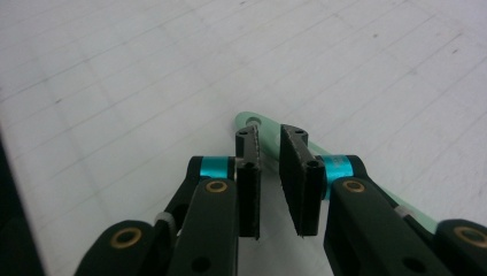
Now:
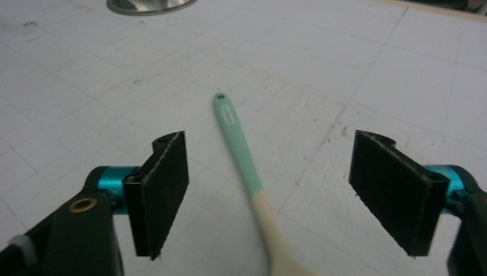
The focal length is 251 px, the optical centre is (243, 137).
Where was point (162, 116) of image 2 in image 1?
[286, 63]
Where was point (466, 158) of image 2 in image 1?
out of view
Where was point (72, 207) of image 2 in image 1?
on the gripper
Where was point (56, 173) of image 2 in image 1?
[136, 115]
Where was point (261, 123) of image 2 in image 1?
[446, 117]
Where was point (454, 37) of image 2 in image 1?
out of view
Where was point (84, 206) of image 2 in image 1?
on the gripper
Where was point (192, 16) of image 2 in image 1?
out of view
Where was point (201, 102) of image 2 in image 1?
[347, 54]
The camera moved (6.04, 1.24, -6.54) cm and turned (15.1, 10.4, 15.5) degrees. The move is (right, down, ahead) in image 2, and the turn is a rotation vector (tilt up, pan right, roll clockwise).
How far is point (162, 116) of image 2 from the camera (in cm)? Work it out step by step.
Same point in image 1: (286, 63)
Lens distortion: small
Corrected for the turn = (286, 63) rotated by (-15.1, -10.4, -15.5) degrees = (228, 129)
Shift in x = 228 - 162 = 66 px
Pixels from centre = 228 - 243 = -15 px
Depth = (focal length * move right - pixels from centre * move ahead) / shift = (251 * 6.04 - (-15) * (-6.54)) / 66 = (1516.04 - 98.1) / 66 = 1417.94 / 66 = 21.5 cm
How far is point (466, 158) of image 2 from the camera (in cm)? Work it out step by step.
Same point in image 1: out of view, so can't triangulate
Depth: about 17.8 cm
